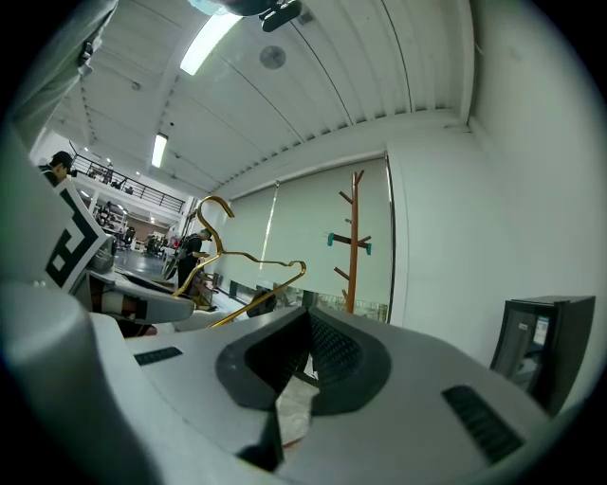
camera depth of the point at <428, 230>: 90cm.
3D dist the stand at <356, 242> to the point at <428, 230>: 73cm.
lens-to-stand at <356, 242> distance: 66cm.
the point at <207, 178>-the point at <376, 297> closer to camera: The point at <376, 297>.
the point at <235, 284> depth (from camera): 257cm.
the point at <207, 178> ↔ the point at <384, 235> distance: 388cm.
